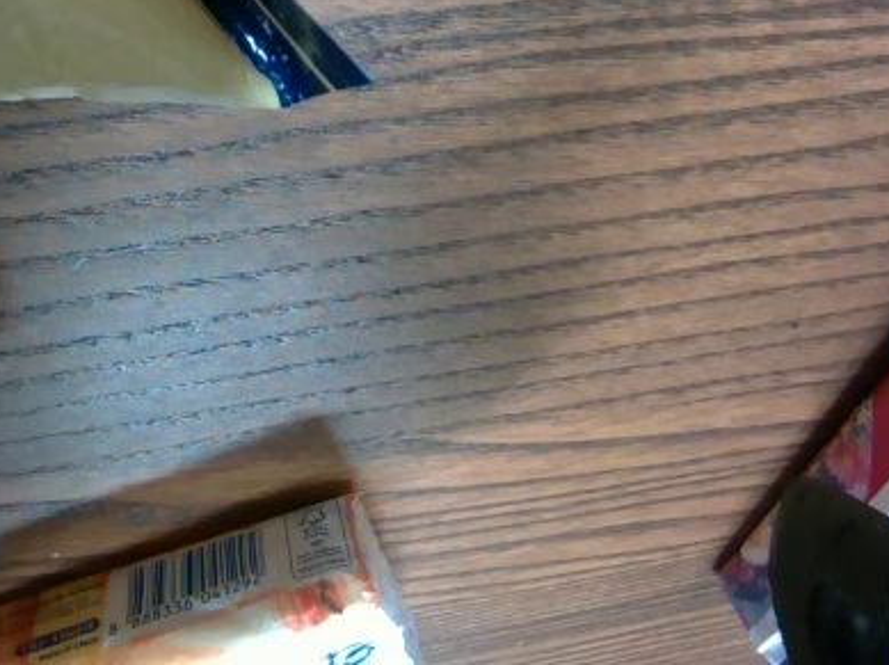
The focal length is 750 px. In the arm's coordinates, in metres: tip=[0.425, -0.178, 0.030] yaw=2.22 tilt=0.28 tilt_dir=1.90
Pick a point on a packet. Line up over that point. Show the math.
Packet: pixel (277, 595)
Spot straight below the gripper: (307, 346)
Error right in the picture ≈ -0.010 m
Error up in the picture ≈ -0.036 m
Picture right, in the arm's axes = (cos(yaw), sin(yaw)) = (cos(2.22), sin(2.22)) = (-0.605, 0.797)
Picture up, in the arm's axes = (-sin(yaw), cos(yaw)) = (-0.797, -0.605)
Move = error right · picture right + error up · picture up = -0.010 · (-0.605, 0.797) + (-0.036) · (-0.797, -0.605) = (0.035, 0.014) m
Target = tip + move = (0.425, -0.178) + (0.035, 0.014) = (0.460, -0.164) m
Length of the move = √(0.035² + 0.014²) = 0.038 m
Lined up to begin with (within 0.02 m)? 0.038 ≥ 0.02, so no
